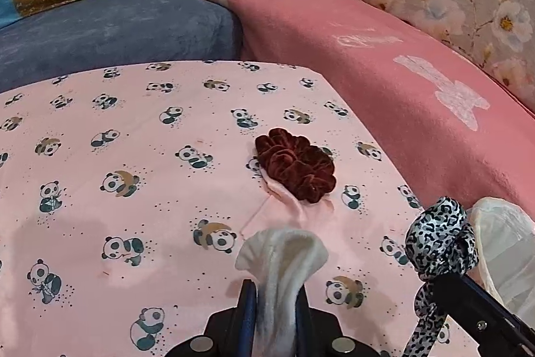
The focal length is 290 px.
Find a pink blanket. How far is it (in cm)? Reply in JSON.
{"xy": [453, 130], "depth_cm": 40.7}
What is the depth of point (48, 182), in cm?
21.4
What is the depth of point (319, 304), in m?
0.217
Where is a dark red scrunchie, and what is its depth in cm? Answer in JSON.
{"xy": [288, 158], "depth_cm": 25.7}
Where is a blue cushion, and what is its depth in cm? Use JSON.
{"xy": [153, 24], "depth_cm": 49.1}
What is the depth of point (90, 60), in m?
0.404
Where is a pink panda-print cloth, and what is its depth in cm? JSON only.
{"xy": [79, 218], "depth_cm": 20.5}
